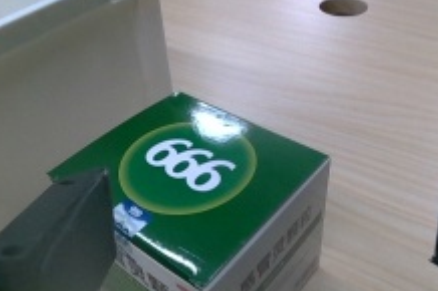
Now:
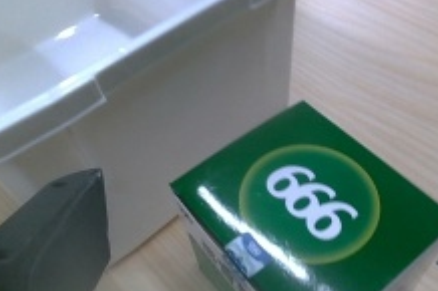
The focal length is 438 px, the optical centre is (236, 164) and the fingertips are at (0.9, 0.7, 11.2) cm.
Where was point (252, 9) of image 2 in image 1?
[113, 4]
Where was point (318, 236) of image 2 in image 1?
[198, 190]
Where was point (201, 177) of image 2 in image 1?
[80, 162]
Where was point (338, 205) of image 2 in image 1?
[216, 163]
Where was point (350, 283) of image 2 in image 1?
[233, 222]
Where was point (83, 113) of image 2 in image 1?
out of view
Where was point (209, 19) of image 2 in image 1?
[69, 10]
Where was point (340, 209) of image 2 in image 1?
[219, 165]
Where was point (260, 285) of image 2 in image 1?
[143, 241]
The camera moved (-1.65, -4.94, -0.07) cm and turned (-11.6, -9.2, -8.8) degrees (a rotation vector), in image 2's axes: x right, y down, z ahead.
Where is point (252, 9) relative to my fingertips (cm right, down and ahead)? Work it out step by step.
Match in image 1: (113, 4)
Lens distortion: small
Without the rotation = (113, 4) rotated by (11.6, 9.2, 8.8) degrees = (212, -113)
Disparity in y = -113 - 9 = -122 px
Pixels from centre = -113 - 164 = -277 px
Depth = (focal length * move down - pixels from centre * move ahead) / disparity = (438 * (-4.94) - (-277) * (-0.07)) / (-122) = (-2163.72 - 19.39) / (-122) = -2183.11 / (-122) = 17.9 cm
Right of the camera = (x - centre x) * depth / focal length = (252 - 236) * 17.9 / 438 = 0.7 cm
Down from the camera = (y - centre y) * depth / focal length = (9 - 164) * 17.9 / 438 = -6.3 cm
From the fingertips = (right, down, depth) - fingertips = (0.7, -6.3, 17.9) - (0.9, 0.7, 11.2) = (-0.2, -7.0, 6.7) cm
Would closing now pinch that exact spot? no
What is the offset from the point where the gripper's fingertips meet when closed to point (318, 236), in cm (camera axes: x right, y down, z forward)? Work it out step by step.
Match in image 1: (198, 190)
Lens distortion: small
Without the rotation = (198, 190) rotated by (11.6, 9.2, 8.8) degrees = (272, 100)
Disparity in y = 100 - 236 = -136 px
Pixels from centre = 100 - 164 = -64 px
Depth = (focal length * move down - pixels from centre * move ahead) / disparity = (438 * (-4.94) - (-64) * (-0.07)) / (-136) = (-2163.72 - 4.48) / (-136) = -2168.2 / (-136) = 15.9 cm
Right of the camera = (x - centre x) * depth / focal length = (318 - 236) * 15.9 / 438 = 3.0 cm
Down from the camera = (y - centre y) * depth / focal length = (236 - 164) * 15.9 / 438 = 2.6 cm
From the fingertips = (right, down, depth) - fingertips = (3.0, 2.6, 15.9) - (0.9, 0.7, 11.2) = (2.1, 1.9, 4.7) cm
Would closing now pinch that exact spot? no
